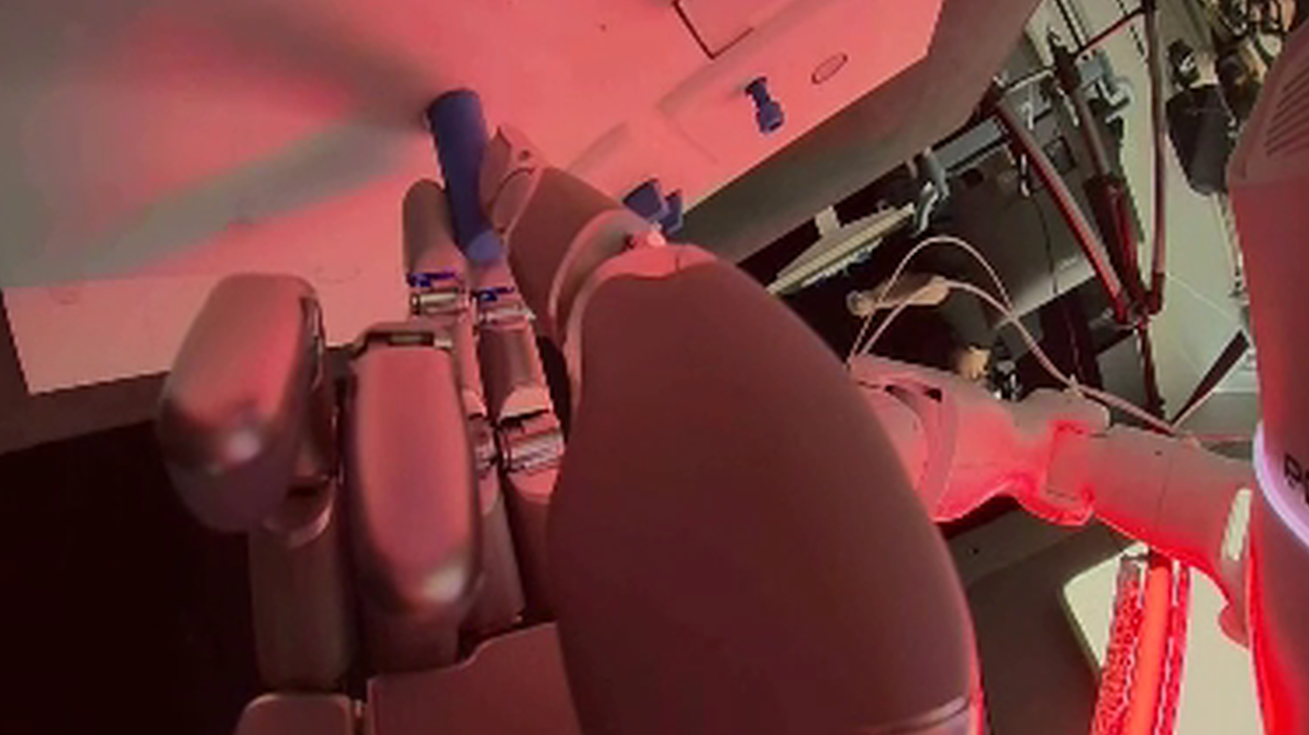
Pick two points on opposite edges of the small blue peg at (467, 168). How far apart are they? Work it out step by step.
True size ~ 4.5 cm
Edges: (449, 91), (489, 262)
Size in the image = sqrt((489 - 449)**2 + (262 - 91)**2) = 176 px
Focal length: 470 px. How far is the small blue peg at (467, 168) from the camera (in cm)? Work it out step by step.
Depth = focal length * true size / size in the image = 470 * 4.5 / 176 = 12.0 cm
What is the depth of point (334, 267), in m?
0.19
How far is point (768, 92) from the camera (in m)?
0.22
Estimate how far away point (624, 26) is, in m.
0.15
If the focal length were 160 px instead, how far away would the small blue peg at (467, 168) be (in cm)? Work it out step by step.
Depth = focal length * true size / size in the image = 160 * 4.5 / 176 = 4.1 cm
